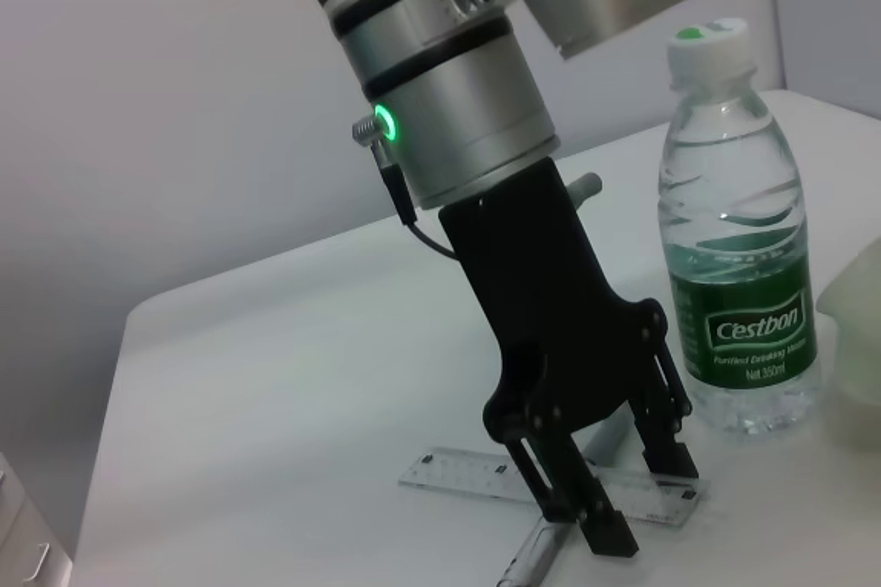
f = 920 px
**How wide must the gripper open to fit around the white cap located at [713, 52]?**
1.2in

